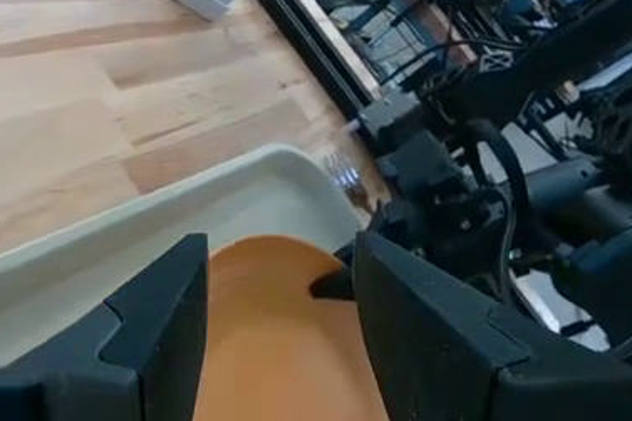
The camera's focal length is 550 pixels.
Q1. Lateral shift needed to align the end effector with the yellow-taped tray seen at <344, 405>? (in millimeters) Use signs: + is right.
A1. not in view

